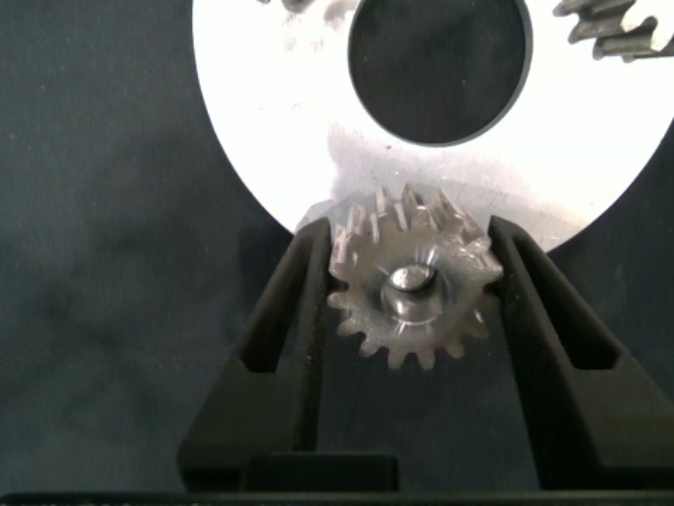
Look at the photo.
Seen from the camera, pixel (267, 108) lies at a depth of 13.4 centimeters.
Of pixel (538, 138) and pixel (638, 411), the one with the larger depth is pixel (538, 138).
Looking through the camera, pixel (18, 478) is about 21.2 centimeters away.
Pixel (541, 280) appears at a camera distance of 9.5 centimeters.
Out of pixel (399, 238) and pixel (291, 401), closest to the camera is pixel (291, 401).
